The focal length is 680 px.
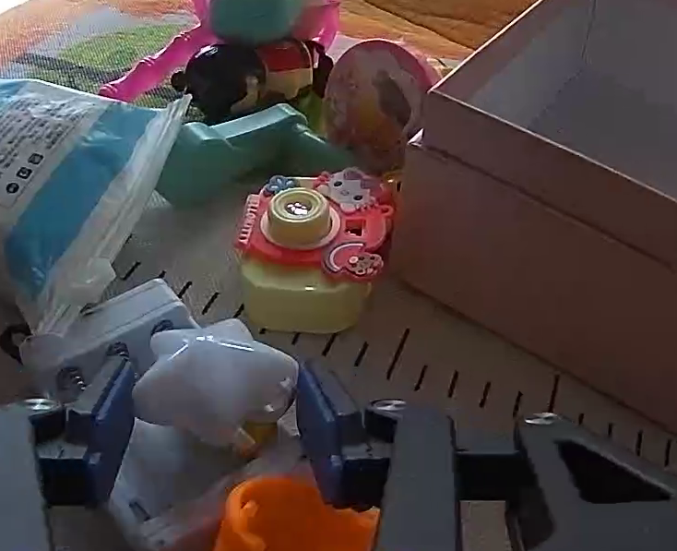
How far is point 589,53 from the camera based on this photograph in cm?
33.1

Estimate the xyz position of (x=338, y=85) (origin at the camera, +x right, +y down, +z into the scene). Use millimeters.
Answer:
(1, -71, 253)

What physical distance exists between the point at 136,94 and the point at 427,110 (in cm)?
14.4

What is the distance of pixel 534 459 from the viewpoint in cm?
8.1

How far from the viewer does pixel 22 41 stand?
33.2cm

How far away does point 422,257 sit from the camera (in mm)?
214

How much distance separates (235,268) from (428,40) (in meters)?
0.196

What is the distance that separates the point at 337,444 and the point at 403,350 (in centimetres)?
11.2

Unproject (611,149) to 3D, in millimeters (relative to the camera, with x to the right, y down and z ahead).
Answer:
(126, -54, 292)

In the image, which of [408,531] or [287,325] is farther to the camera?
[287,325]

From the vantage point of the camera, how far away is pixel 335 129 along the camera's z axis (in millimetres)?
261

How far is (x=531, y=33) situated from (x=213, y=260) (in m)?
0.145

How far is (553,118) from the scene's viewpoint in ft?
1.004

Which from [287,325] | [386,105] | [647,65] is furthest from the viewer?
[647,65]

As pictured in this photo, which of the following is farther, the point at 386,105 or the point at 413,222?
the point at 386,105

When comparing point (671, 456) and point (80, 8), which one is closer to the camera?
point (671, 456)

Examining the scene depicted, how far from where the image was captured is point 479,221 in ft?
0.637

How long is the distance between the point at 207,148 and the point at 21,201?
72 mm

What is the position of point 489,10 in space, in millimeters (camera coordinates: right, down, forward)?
(92, -150, 372)

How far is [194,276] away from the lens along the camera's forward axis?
222 mm

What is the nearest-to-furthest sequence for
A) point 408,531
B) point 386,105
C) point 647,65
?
point 408,531 → point 386,105 → point 647,65

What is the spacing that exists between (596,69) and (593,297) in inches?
7.83

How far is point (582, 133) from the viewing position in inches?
11.76
